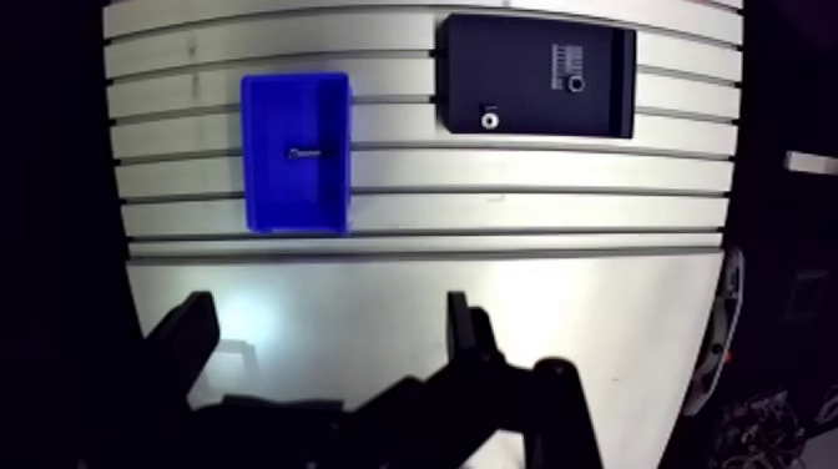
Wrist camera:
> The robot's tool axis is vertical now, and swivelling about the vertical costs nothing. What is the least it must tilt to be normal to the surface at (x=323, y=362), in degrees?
0
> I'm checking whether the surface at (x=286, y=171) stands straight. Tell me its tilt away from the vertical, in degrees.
87
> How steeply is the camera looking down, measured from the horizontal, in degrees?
73
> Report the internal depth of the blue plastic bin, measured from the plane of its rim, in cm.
7.1
